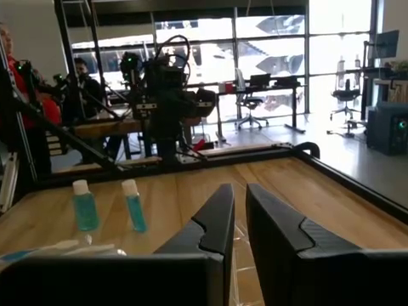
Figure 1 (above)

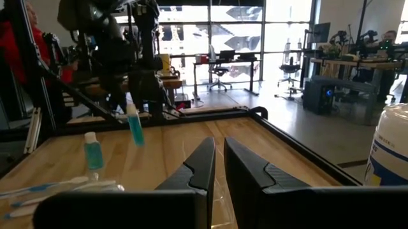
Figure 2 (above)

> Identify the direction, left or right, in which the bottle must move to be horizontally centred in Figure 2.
Right.
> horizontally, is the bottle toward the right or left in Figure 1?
Left.
